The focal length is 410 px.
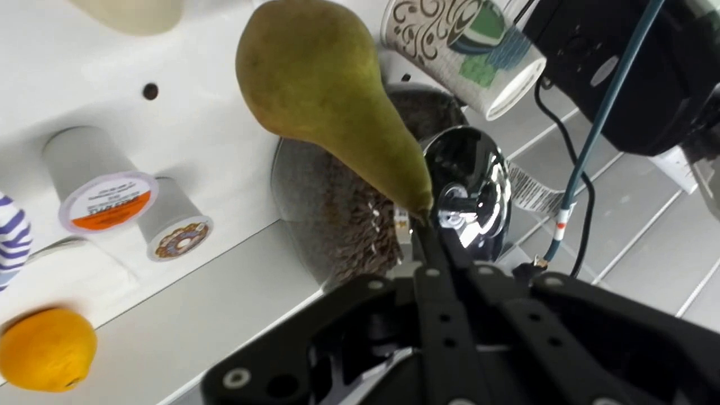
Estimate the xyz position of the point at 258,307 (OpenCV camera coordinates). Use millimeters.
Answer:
(-113, 111, 448)

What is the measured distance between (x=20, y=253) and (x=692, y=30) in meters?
0.594

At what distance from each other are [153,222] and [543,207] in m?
0.389

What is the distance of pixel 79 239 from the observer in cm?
30.0

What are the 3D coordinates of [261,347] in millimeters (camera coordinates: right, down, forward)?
(-23, 32, 94)

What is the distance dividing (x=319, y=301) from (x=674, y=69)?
1.641 ft

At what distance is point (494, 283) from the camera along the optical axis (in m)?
0.119

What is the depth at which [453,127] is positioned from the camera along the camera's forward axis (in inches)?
12.47

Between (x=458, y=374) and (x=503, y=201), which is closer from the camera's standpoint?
(x=458, y=374)

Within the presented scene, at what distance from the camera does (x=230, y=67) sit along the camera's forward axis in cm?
26.8

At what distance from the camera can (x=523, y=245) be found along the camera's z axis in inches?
21.96

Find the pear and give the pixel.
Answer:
[320, 84]

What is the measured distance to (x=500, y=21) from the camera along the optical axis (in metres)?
0.306

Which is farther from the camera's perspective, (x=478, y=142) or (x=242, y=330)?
(x=242, y=330)

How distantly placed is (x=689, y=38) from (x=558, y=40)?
0.131m

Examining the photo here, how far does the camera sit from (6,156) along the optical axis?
8.47 inches

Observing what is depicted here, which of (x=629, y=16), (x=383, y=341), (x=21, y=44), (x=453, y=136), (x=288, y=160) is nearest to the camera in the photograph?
(x=383, y=341)

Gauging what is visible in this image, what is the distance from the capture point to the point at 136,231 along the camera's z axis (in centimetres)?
33.4
